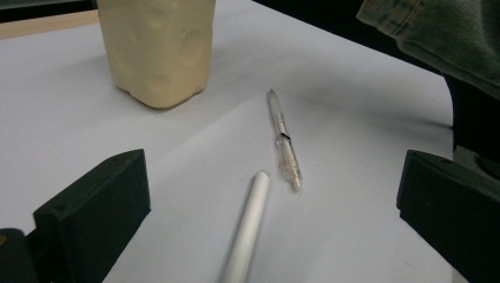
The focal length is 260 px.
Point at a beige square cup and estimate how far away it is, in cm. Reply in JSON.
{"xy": [157, 31], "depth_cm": 20.2}
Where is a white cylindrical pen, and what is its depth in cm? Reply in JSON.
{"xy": [238, 262], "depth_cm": 16.3}
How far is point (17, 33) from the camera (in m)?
0.350
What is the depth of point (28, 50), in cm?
29.4
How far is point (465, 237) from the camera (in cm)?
6.5
